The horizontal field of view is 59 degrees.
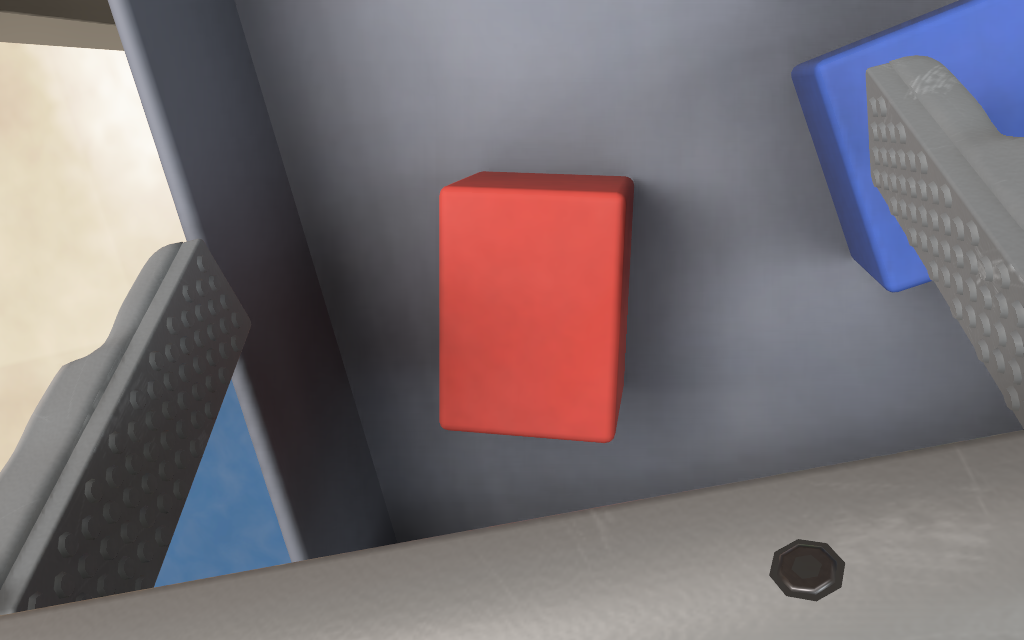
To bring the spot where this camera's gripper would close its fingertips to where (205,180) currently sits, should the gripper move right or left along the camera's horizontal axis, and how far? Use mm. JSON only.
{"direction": "left", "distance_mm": 63}

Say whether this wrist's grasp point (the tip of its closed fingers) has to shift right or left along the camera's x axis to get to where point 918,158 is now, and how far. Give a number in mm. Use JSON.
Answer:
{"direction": "right", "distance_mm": 50}

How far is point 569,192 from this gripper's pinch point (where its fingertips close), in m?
0.020

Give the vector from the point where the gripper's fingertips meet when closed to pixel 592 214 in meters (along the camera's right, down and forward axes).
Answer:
(0.012, -0.001, 0.017)

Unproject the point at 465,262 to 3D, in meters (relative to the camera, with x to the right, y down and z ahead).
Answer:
(-0.009, -0.011, 0.177)

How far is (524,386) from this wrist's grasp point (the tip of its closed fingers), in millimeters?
42

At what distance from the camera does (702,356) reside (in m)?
0.210

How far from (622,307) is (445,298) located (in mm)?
35

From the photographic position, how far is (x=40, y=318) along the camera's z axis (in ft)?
3.608

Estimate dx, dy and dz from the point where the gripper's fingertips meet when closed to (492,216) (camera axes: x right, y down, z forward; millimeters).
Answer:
(-6, -1, 20)

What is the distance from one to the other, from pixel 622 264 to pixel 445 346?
39 mm

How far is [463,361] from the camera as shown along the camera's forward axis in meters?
0.182

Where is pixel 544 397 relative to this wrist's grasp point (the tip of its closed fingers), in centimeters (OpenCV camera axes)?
(0.4, 3.4, 2.7)

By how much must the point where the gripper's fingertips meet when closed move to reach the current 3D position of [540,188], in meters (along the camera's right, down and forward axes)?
(0.003, -0.006, 0.020)

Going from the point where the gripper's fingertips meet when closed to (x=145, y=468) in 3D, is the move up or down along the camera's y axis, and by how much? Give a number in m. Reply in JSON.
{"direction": "down", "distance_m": 0.040}

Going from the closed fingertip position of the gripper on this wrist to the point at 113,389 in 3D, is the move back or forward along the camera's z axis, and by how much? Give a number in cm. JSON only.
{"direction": "back", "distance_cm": 2.6}

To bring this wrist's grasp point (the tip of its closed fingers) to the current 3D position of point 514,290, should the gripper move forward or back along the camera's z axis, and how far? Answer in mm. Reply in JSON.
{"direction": "forward", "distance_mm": 23}

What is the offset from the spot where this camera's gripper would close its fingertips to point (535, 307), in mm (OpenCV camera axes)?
(2, 16, 23)

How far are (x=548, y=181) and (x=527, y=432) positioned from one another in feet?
0.168

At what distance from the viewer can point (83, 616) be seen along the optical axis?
0.076 metres
